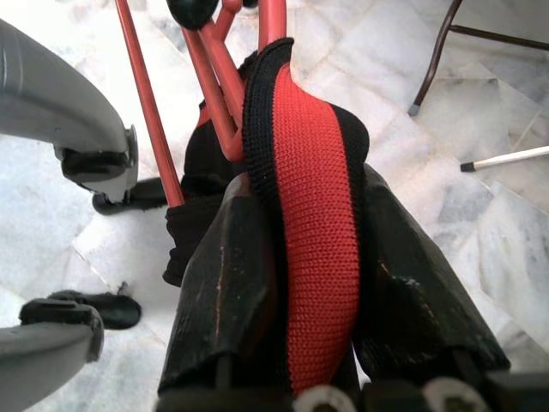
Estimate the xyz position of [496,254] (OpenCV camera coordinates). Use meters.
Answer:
(0.590, 0.142, 0.927)

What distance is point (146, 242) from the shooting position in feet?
2.530

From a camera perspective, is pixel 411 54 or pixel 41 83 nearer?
pixel 41 83

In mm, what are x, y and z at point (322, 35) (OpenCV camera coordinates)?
(133, -464, 979)

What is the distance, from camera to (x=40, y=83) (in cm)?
29.3

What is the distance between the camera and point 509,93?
1.032 m

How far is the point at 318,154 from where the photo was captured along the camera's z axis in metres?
0.067

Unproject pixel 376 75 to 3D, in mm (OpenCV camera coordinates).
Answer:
(284, -353, 978)

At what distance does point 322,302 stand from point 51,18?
108.9 centimetres

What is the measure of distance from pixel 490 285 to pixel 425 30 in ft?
2.445

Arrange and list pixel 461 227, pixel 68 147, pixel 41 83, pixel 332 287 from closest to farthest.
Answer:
pixel 332 287
pixel 41 83
pixel 68 147
pixel 461 227

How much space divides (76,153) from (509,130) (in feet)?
3.611

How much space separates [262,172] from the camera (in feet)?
0.222

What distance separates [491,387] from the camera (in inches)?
2.45

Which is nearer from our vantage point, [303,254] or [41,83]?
[303,254]

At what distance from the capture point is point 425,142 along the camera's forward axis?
95.9 cm

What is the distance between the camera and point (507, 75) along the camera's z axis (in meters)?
1.044

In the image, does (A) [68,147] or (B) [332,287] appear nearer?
(B) [332,287]

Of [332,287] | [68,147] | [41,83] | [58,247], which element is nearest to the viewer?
[332,287]

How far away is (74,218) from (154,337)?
0.312m

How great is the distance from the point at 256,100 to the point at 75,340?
440 mm

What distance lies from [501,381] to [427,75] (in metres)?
0.988

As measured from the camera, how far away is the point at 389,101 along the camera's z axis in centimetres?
96.7
